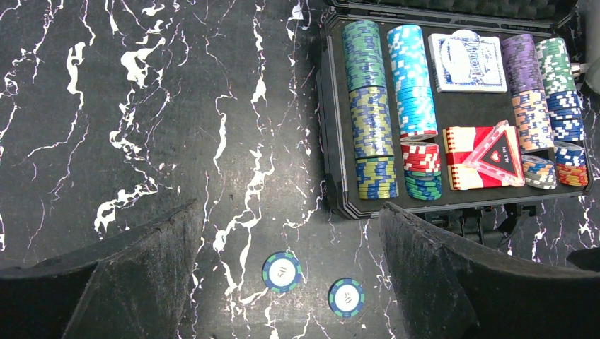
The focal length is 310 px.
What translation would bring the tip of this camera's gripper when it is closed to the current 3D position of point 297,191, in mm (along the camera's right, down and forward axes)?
(6, 2, 177)

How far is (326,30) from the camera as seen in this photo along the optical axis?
30.5cm

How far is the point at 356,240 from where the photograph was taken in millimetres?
336

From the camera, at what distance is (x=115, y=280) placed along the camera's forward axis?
0.253ft

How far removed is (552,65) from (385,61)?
0.221m

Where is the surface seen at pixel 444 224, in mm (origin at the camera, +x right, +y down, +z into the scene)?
(160, 56, 323)

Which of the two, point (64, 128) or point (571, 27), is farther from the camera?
point (571, 27)

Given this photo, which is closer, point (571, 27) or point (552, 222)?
point (552, 222)

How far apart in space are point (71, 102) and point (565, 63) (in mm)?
540

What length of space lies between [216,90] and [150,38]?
0.084m

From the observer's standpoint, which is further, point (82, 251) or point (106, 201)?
point (106, 201)

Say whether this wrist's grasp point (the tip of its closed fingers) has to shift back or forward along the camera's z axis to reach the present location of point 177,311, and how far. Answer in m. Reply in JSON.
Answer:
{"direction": "back", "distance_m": 0.032}

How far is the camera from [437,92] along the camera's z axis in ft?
1.066

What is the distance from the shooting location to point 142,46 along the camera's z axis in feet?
1.003

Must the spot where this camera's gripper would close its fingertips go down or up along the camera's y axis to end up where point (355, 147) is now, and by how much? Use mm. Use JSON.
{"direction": "up", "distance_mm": 41}

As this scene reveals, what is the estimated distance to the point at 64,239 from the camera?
26.7cm

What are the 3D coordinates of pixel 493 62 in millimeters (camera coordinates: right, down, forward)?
(226, -125, 342)

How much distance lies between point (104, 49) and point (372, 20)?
10.67 inches

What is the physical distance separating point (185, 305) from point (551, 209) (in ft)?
1.573

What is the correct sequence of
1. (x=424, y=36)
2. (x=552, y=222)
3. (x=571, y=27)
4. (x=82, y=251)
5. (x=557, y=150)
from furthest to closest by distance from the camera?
(x=571, y=27) > (x=552, y=222) > (x=557, y=150) > (x=424, y=36) > (x=82, y=251)

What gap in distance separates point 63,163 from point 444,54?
0.394 m

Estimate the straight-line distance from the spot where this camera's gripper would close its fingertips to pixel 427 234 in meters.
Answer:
0.068

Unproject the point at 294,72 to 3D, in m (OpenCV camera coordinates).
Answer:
(0.000, -0.113, 0.344)

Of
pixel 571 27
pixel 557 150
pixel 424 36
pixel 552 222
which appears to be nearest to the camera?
pixel 424 36

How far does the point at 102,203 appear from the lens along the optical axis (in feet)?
0.914

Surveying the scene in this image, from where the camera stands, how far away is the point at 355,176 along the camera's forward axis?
291 mm

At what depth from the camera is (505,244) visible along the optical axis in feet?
1.268
